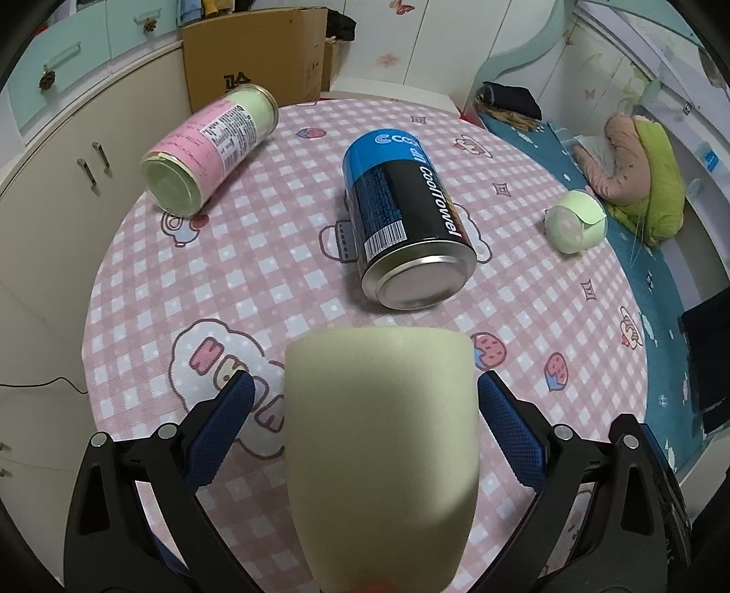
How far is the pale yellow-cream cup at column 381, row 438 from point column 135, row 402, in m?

They're about 0.155 m apart.

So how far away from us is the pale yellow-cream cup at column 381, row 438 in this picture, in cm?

Looks like 7.2 cm.

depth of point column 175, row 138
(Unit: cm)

Around 14.6 cm.

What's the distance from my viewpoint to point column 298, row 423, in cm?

Close to 8.3 cm.

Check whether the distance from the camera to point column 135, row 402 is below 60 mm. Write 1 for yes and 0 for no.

0

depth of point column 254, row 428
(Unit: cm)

The camera is 12.9 cm from point column 254, row 428.

